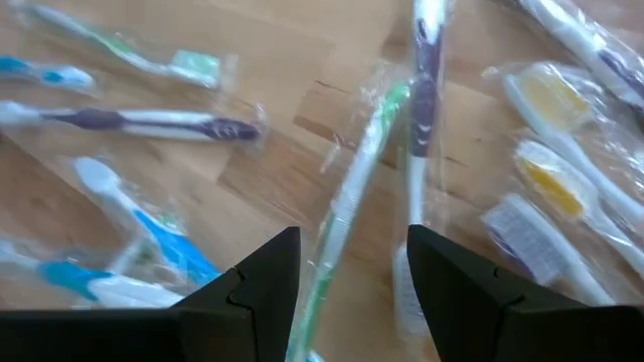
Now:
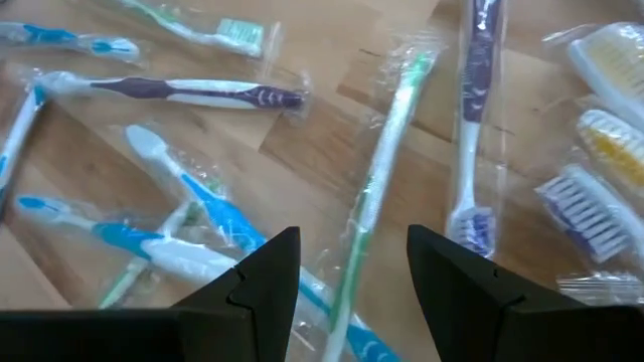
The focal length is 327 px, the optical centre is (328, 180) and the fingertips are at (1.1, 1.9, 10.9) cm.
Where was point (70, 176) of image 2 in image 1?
[15, 212]
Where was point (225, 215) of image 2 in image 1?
[180, 251]
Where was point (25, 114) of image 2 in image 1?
out of view
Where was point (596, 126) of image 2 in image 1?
[528, 157]
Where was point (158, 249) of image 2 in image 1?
[106, 289]
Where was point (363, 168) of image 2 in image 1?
[324, 200]
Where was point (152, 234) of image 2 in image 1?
[100, 273]
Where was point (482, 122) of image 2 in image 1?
[428, 153]
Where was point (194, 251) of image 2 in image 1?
[145, 291]
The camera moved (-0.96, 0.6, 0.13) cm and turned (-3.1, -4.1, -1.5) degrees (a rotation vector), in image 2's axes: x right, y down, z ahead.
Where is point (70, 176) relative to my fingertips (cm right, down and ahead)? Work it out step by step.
In image 1: (15, 212)
Lens distortion: small
Corrected for the turn = (15, 212) rotated by (3.1, 4.1, 1.5) degrees = (57, 185)
Disparity in x = 57 - 70 = -13 px
Pixels from centre = 57 - 328 = -271 px
Depth = (focal length × move right - pixels from centre × move ahead) / disparity = (327 × (-0.96) - (-271) × 0.13) / (-13) = (-313.92 - (-35.23)) / (-13) = -278.69 / (-13) = 21.4 cm
Right of the camera ≈ -17.1 cm
Down from the camera ≈ -0.3 cm
Offset = (right, down, depth) - fingertips = (-17.1, -0.3, 21.4) - (1.1, 1.9, 10.9) = (-18.2, -2.2, 10.5) cm
Between the fingers? no
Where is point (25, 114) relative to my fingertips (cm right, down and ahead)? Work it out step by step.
In image 1: out of view, so can't triangulate
Depth ≈ 22.5 cm
Right of the camera ≈ -21.1 cm
Down from the camera ≈ -4.7 cm
Offset = (right, down, depth) - fingertips = (-21.1, -4.7, 22.5) - (1.1, 1.9, 10.9) = (-22.2, -6.6, 11.6) cm
Between the fingers? no
